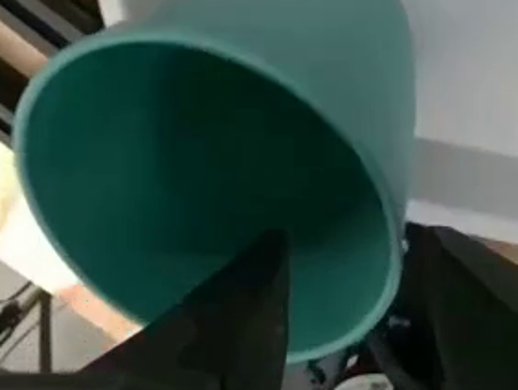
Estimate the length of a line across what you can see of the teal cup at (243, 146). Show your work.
Physical size ≈ 7.4 cm
Edge pixels: (17, 125), (409, 163)
Apparent size = √((409 - 17)² + (163 - 125)²) = 394 px
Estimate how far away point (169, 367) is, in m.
0.059
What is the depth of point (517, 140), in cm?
20.0
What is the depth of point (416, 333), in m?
0.223
